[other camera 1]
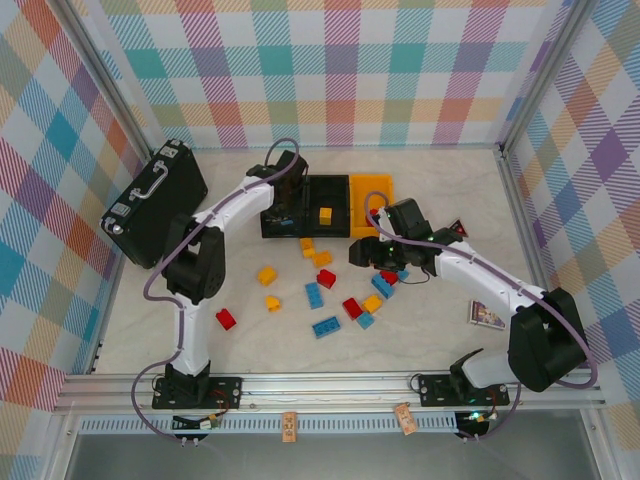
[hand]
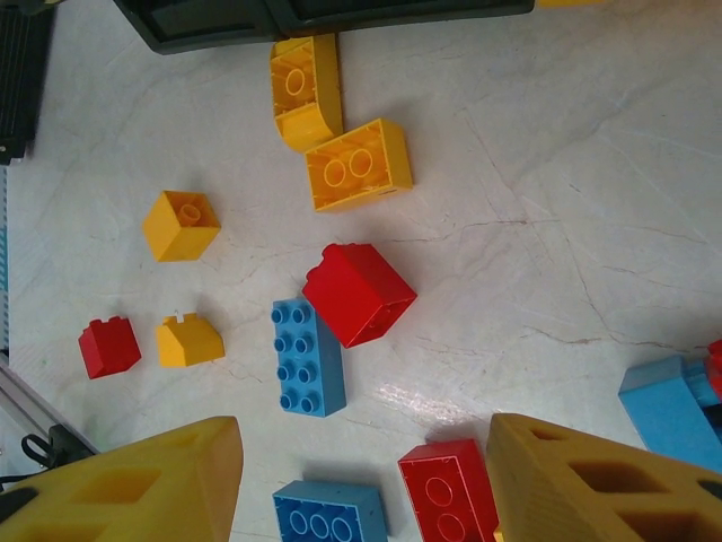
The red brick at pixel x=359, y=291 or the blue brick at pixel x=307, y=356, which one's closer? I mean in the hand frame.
red brick

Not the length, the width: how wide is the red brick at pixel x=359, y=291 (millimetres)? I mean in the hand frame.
49

